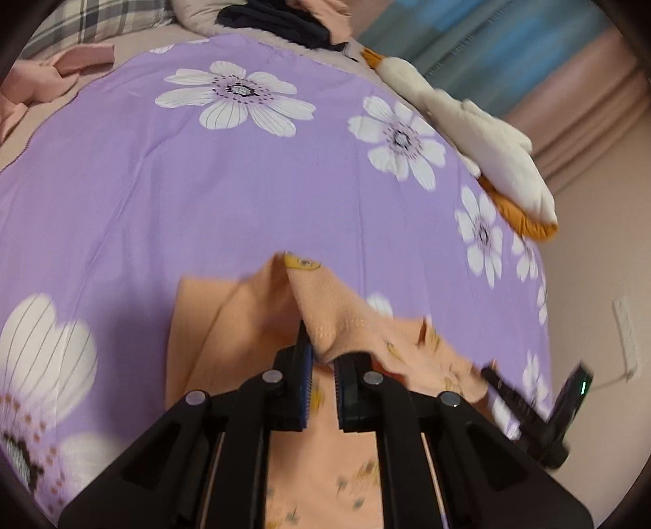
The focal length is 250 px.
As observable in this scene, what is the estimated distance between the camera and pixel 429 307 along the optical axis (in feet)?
0.957

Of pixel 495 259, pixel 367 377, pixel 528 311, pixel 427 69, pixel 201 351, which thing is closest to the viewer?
pixel 367 377

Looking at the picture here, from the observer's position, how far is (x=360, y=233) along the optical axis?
0.285 metres

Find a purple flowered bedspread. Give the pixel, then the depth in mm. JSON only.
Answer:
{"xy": [228, 179], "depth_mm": 214}

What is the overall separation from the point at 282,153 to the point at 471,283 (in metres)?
0.379

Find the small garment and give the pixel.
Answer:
(252, 326)

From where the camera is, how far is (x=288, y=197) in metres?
0.248

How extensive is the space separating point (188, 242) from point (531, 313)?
88.8cm

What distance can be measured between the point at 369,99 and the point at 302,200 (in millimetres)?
350

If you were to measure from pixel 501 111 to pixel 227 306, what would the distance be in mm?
1525

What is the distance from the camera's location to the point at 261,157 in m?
0.254

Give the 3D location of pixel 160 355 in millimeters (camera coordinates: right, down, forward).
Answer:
(-102, 55, 122)

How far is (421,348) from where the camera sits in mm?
244

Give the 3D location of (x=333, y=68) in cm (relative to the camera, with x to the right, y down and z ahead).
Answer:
(1.6, -42.4, 41.3)

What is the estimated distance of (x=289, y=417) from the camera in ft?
0.200

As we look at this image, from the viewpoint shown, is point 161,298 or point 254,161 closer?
point 161,298

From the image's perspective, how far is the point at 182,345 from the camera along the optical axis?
0.421 ft

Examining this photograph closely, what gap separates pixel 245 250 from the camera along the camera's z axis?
19.2 centimetres

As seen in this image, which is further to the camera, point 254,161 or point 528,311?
point 528,311
